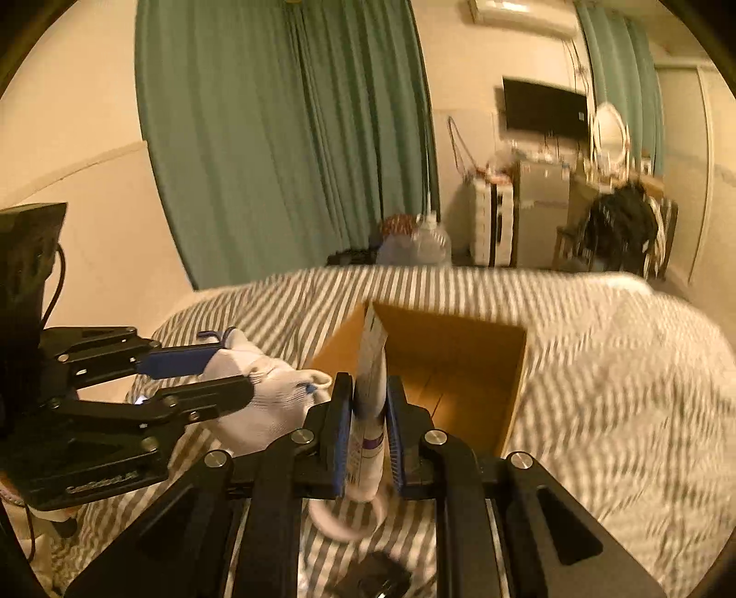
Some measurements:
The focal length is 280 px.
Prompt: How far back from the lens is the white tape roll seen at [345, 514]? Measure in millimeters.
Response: About 256mm.

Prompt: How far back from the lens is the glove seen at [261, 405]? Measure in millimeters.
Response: About 133mm.

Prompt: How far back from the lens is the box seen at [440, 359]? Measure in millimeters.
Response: About 388mm.

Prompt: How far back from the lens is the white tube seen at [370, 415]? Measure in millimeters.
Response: About 101mm.

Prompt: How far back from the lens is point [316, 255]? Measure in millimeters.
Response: About 2075mm.

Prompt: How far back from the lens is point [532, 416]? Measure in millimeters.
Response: About 288mm.

